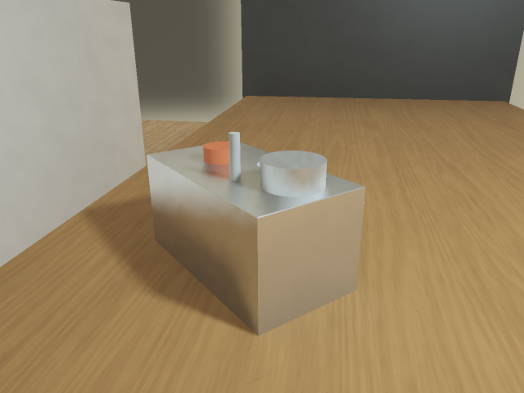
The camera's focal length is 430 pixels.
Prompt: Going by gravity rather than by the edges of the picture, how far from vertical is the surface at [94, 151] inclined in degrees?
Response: 0 deg

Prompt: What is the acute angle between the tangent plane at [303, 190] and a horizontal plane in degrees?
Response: 90 deg

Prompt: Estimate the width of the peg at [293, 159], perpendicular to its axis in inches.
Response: 1.6 inches

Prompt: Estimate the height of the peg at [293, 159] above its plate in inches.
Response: 0.7 inches

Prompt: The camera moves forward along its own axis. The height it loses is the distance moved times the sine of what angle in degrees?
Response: 21 deg

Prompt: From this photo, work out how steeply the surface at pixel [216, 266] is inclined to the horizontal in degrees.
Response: 90 deg

